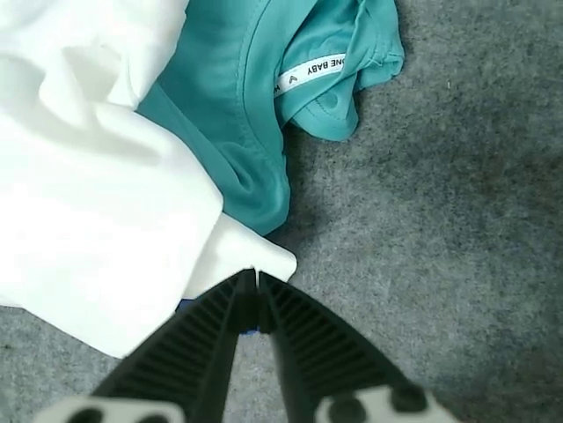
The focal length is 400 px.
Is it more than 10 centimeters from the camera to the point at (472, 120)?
yes

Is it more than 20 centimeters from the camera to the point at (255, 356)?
yes

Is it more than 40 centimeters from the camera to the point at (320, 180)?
no

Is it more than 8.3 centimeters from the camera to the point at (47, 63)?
yes

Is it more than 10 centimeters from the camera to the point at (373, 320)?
yes

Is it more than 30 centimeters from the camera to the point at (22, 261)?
no

